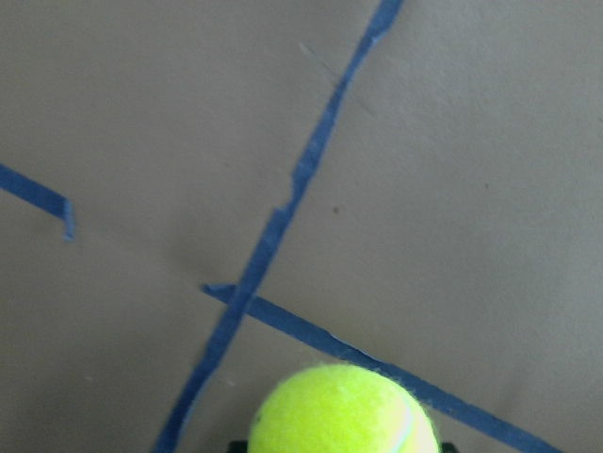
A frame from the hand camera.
- I want to know how far the point at column 342, row 410 is from the camera. Give it in centimetres. Round it.
= 16
- Given 13 centimetres, is the point at column 216, row 206 nearer the camera than that? Reply YES or NO.
= NO.
- depth of the point at column 370, row 404
Give it in centimetres. Round it.
= 16
